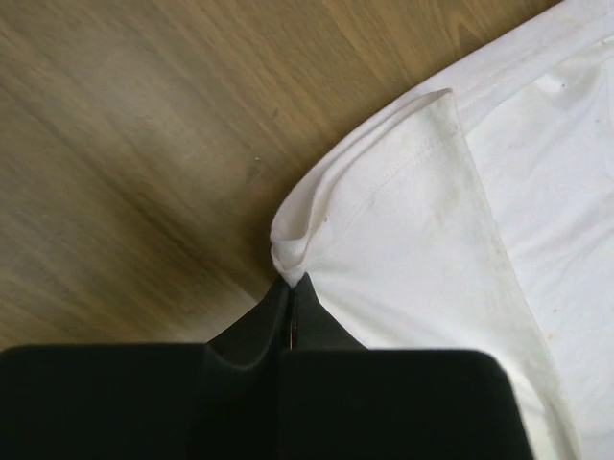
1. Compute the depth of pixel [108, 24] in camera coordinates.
5.0 inches.
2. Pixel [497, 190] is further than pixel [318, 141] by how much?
1.7 inches.
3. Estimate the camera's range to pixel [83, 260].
5.3 inches.
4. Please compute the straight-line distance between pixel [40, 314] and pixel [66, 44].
3.7 inches.
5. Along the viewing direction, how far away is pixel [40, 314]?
5.2 inches.
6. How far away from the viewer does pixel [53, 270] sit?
5.2 inches.
